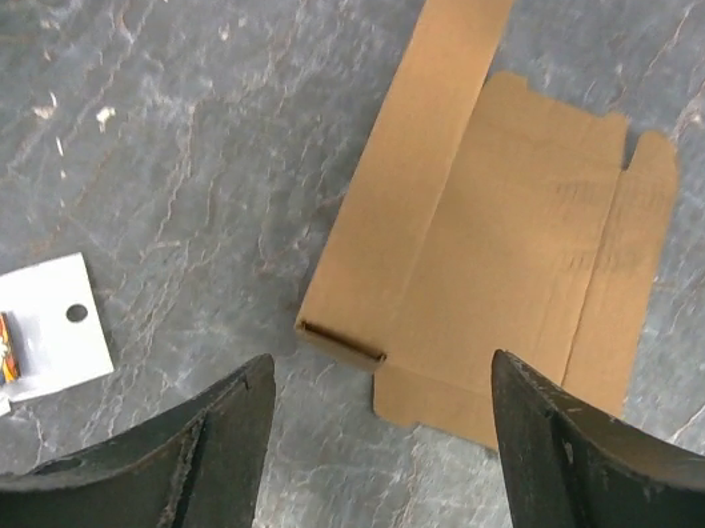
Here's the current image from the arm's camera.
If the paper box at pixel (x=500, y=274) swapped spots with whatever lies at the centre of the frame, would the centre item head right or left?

Right.

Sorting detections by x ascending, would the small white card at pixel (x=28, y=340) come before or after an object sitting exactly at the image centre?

Before.

